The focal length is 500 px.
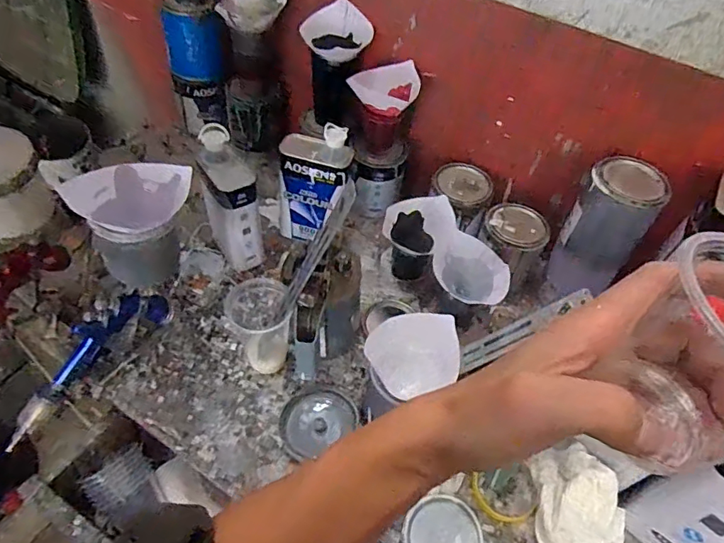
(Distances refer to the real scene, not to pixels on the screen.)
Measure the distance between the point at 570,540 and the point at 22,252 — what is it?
77.8cm

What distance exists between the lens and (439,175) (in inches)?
33.65

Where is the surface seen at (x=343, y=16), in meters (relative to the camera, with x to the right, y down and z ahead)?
(-0.030, -0.416, 0.821)

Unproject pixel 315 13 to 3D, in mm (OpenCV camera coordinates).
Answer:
(-75, -417, 815)

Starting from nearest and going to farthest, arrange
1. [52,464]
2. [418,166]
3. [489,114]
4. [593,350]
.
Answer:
1. [593,350]
2. [52,464]
3. [489,114]
4. [418,166]

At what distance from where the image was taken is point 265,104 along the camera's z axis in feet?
3.239

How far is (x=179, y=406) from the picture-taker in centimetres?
69.6

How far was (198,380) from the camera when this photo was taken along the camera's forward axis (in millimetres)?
718

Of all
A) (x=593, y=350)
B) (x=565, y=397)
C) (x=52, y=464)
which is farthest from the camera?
(x=52, y=464)

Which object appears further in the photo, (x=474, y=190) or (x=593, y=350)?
(x=474, y=190)

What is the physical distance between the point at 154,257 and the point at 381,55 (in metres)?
0.500

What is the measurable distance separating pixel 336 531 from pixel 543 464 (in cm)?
50.1

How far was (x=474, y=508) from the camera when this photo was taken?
0.634m

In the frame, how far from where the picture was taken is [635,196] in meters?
0.680

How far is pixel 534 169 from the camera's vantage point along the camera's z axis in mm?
835

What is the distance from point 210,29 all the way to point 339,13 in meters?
0.260

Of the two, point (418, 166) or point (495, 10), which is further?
point (418, 166)

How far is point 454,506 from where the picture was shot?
0.629 meters

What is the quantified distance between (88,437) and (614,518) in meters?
0.713

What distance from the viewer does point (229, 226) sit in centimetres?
77.8

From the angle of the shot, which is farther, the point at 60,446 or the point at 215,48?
the point at 215,48

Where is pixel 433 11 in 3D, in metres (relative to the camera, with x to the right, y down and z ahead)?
(0.108, -0.394, 0.757)

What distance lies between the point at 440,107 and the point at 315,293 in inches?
17.02
